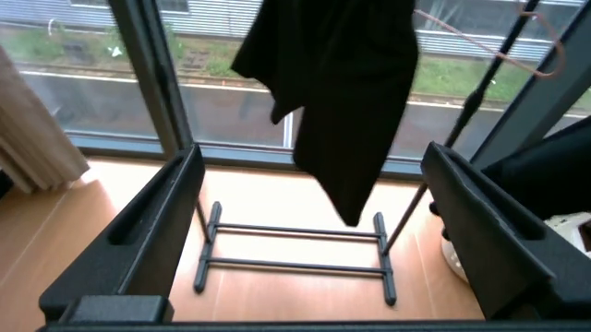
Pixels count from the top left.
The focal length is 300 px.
The distance from the camera to the spot at (303, 24) is 58.0 cm.
In this image, the depth of the spot at (284, 263) is roughly 122.8 cm.
Comparing the spot at (392, 285) and the spot at (65, 150), the more distant object is the spot at (65, 150).
